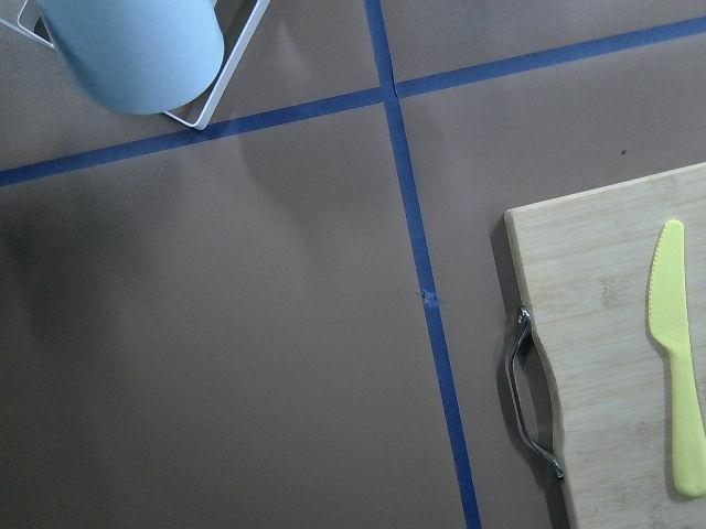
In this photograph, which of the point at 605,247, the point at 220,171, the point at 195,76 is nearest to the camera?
the point at 195,76

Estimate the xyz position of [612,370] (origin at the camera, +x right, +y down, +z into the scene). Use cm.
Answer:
(16.1, 6.4, 31.9)

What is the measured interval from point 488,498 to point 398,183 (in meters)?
0.218

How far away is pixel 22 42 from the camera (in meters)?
0.333

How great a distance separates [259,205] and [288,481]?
18.7 cm

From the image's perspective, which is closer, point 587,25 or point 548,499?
point 587,25

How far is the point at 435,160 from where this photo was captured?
0.328 metres

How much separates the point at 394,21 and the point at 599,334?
234 millimetres

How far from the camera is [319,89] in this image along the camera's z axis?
1.076ft

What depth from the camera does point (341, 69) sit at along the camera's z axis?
326 millimetres

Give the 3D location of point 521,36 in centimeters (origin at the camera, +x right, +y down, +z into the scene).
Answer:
(10.5, -14.4, 32.0)

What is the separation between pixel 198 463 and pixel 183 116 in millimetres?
232

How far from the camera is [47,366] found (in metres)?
0.348

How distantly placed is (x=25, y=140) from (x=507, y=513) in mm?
406

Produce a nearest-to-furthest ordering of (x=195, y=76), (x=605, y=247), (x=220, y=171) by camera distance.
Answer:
(x=195, y=76)
(x=605, y=247)
(x=220, y=171)

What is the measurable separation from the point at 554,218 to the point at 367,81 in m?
0.145

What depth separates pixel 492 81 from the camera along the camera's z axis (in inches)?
12.69

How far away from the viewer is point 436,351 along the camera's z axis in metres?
0.338

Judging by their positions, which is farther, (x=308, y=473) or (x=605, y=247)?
(x=308, y=473)

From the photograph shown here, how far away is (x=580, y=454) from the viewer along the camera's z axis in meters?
0.325

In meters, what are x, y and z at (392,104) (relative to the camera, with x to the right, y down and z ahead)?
(0.025, -0.104, 0.327)

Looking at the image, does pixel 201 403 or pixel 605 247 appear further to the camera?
pixel 201 403

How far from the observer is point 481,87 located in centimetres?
32.3
